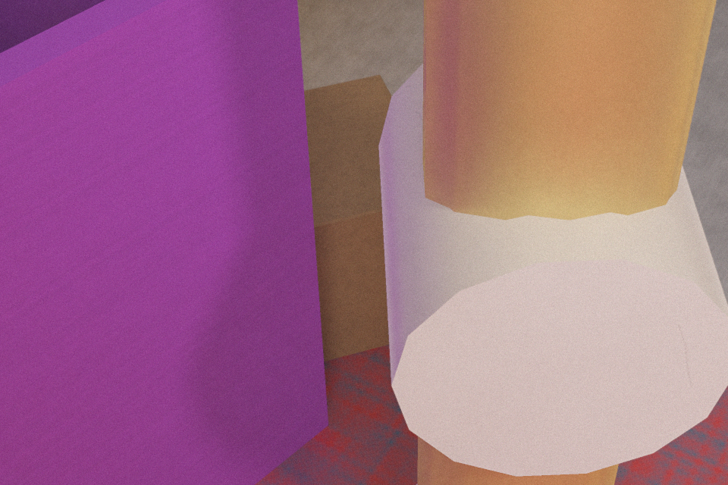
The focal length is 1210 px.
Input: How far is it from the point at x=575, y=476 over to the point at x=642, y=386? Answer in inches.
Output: about 2.2 inches
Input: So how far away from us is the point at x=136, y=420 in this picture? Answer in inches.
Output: about 15.2 inches
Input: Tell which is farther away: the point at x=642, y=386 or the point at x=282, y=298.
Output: the point at x=282, y=298
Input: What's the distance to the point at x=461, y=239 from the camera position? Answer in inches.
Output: about 9.7 inches
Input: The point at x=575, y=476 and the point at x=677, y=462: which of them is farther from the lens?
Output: the point at x=677, y=462
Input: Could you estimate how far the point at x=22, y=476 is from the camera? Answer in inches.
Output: about 14.1 inches
